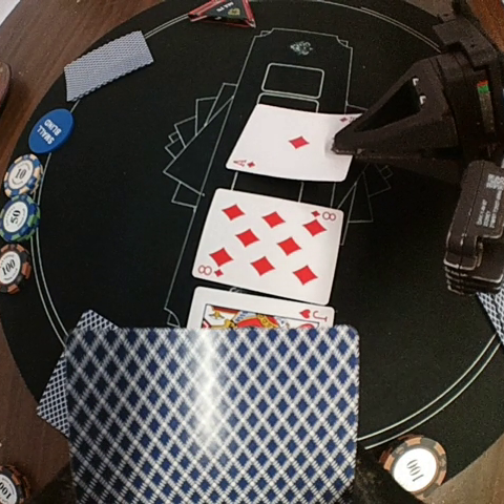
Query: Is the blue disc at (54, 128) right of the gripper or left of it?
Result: Going by the photo, left.
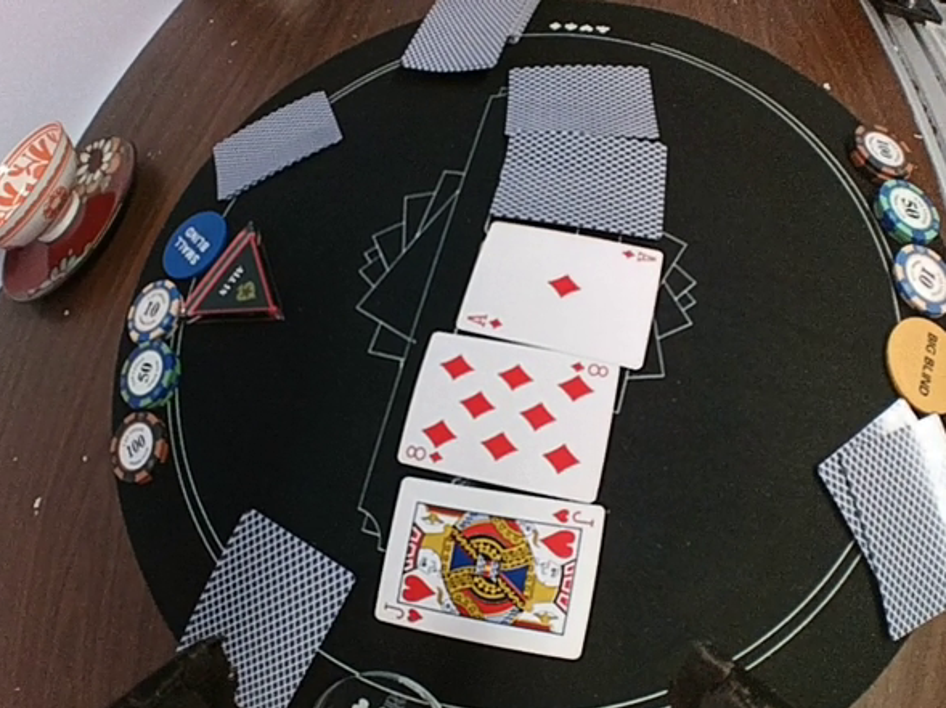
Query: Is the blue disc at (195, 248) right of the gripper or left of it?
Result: Going by the photo, left.
